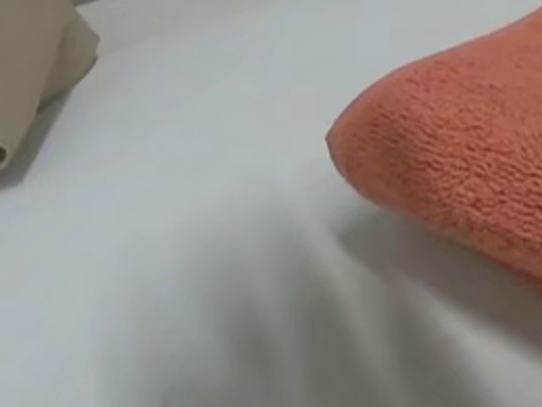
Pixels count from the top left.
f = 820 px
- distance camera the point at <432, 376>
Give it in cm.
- Approx. 22.1 centimetres.
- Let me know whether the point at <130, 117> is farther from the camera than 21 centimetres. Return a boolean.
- True
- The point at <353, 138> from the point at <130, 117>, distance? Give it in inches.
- Approx. 8.3 inches.
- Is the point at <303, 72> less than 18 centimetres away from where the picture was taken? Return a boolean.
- False
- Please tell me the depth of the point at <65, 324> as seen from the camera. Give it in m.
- Approx. 0.292 metres.
